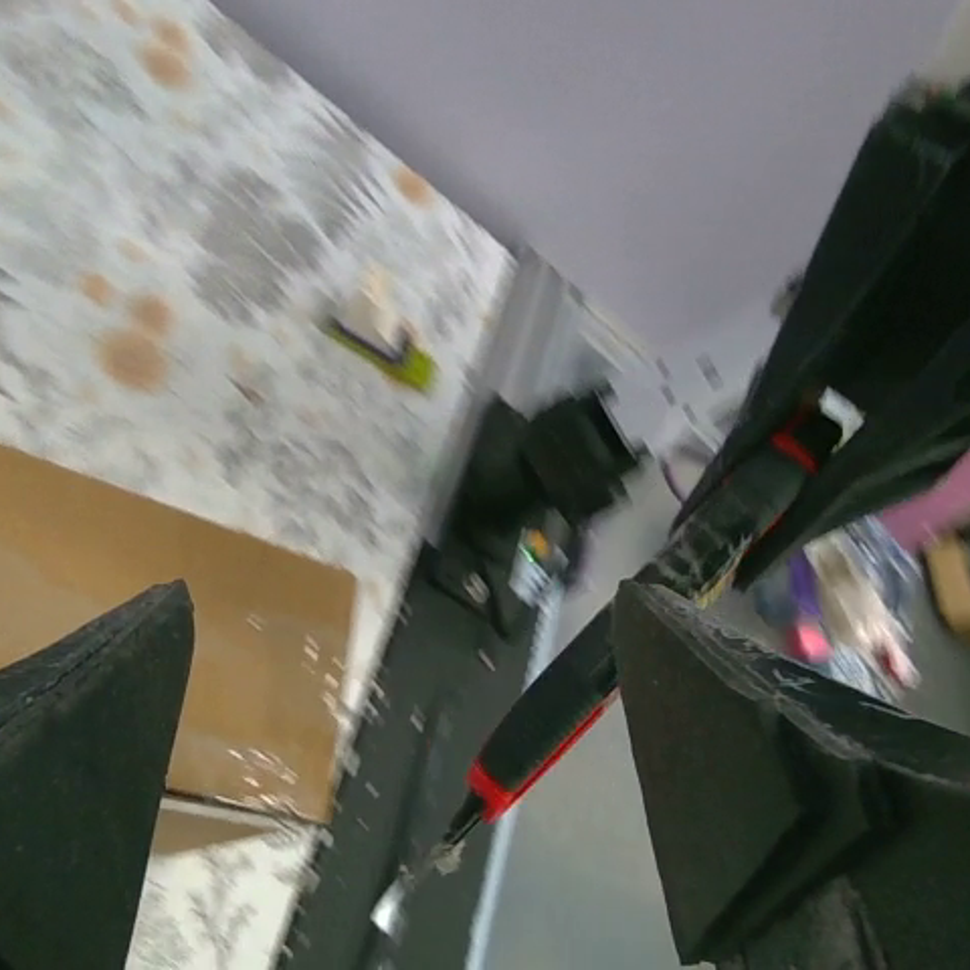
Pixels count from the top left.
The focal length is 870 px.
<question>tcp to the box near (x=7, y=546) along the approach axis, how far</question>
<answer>10.6 centimetres</answer>
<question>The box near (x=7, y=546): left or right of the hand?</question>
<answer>Left</answer>
